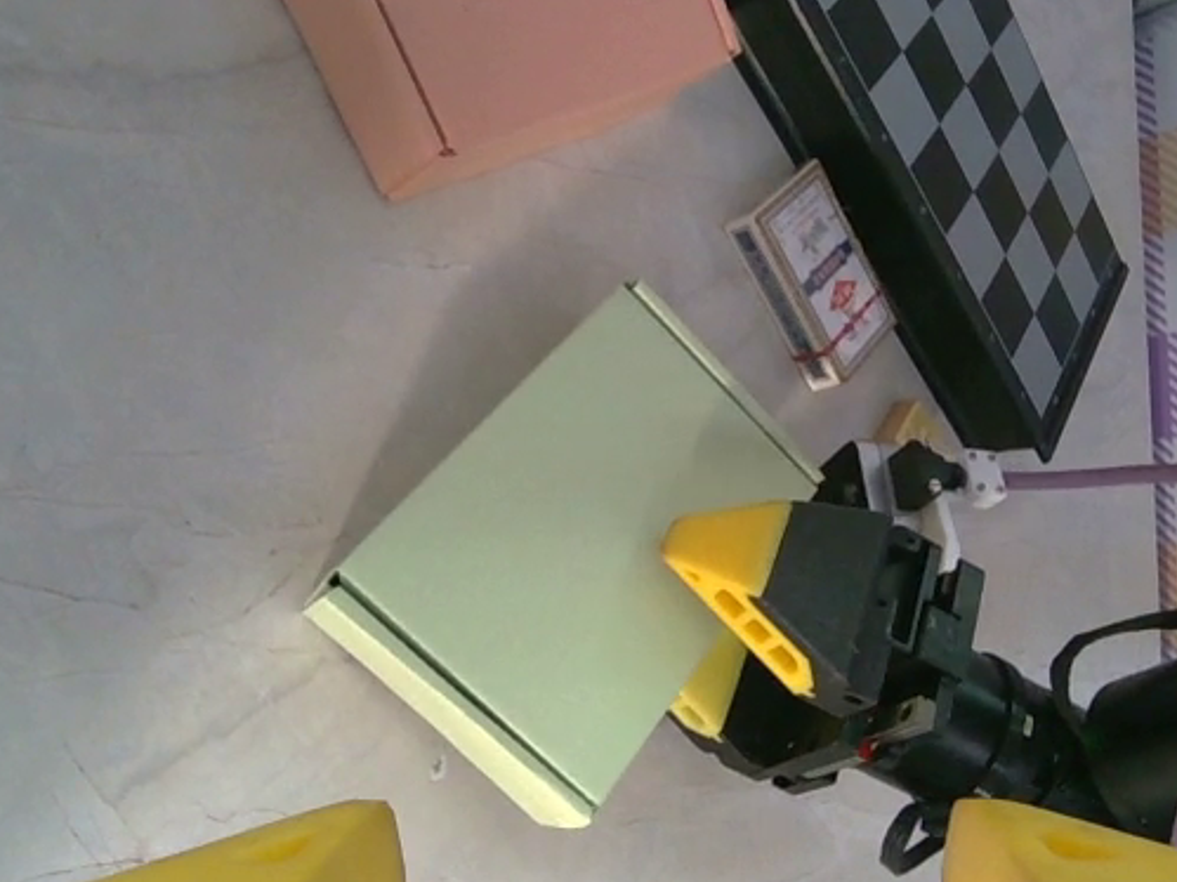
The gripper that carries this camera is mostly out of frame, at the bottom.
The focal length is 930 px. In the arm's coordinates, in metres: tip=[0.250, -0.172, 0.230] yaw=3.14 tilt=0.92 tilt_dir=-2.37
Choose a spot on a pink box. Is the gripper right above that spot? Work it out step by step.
Pink box: at (472, 50)
Where the gripper would land: (135, 714)
Error right in the picture: about 0.068 m
Error up in the picture: about 0.196 m
Picture right, in the arm's axes = (cos(yaw), sin(yaw)) = (cos(3.14), sin(3.14)) = (-1.000, 0.002)
Picture up, in the arm's axes = (-sin(yaw), cos(yaw)) = (-0.002, -1.000)
Move = error right * picture right + error up * picture up = 0.068 * (-1.000, 0.002) + 0.196 * (-0.002, -1.000) = (-0.068, -0.196) m
New position = tip + move = (0.250, -0.172) + (-0.068, -0.196) = (0.182, -0.368) m
Distance to move = sqrt((-0.068)^2 + (-0.196)^2) = 0.207 m
Lined up (within 0.02 m)? 0.207 >= 0.02, so no
